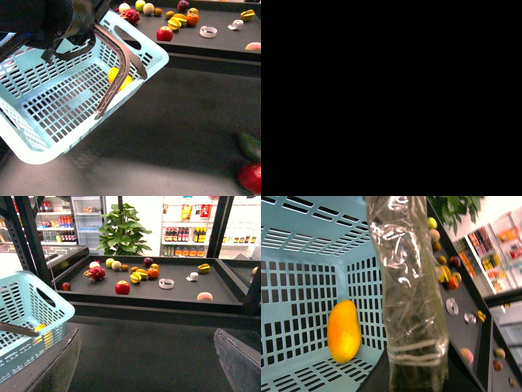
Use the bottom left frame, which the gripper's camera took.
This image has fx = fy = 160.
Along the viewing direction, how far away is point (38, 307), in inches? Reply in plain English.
The distance between the lens and point (38, 307) is 25.3 in.
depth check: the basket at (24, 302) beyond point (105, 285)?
nope
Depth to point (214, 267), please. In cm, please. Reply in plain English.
The camera is separated from point (214, 267) by 144.5 cm.
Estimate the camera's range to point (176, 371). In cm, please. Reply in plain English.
The distance between the lens and point (176, 371) is 57.7 cm.
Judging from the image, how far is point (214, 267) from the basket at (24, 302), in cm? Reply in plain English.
The basket at (24, 302) lies at a distance from point (214, 267) of about 144.6 cm.
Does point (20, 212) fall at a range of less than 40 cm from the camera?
nope
